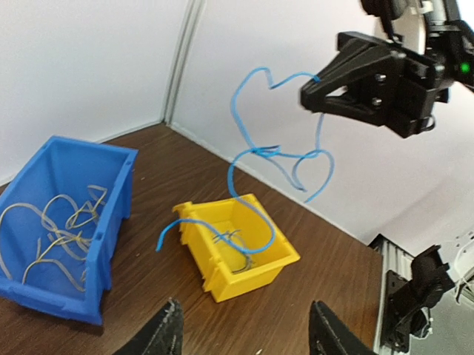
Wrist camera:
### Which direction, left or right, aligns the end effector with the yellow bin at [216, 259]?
left

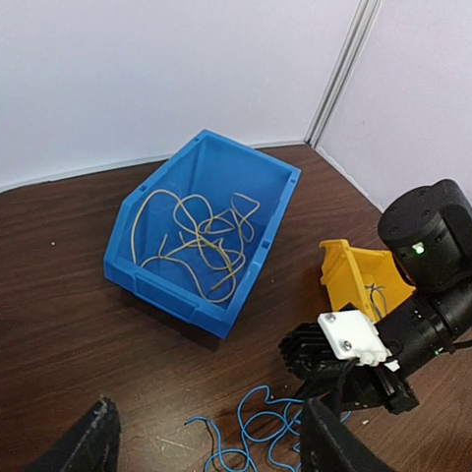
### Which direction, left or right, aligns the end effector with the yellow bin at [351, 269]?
right

